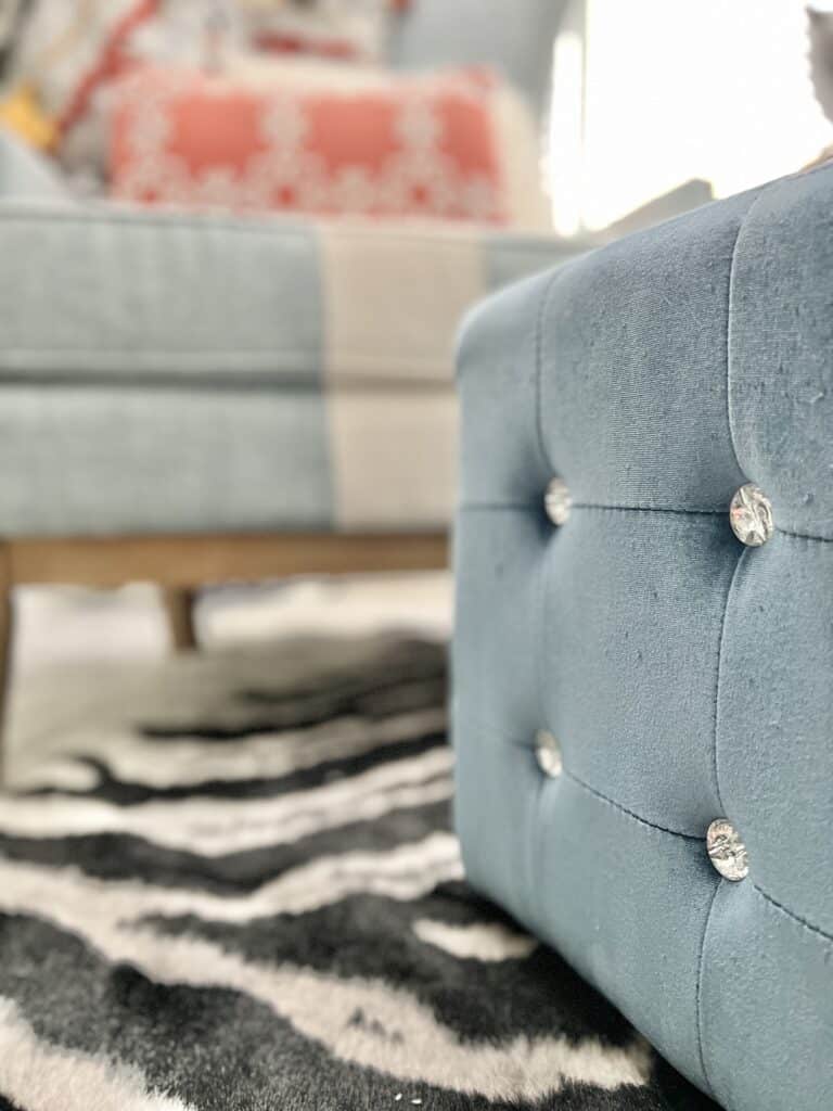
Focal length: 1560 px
the patterned pillow at pixel <327, 143> → point <806, 484> length	1073 mm
point <806, 484> depth estimate	824 mm
range to the patterned pillow at pixel <327, 143>	1759 mm
nearest to cam (point <355, 315>|point <599, 766>)	point <599, 766>
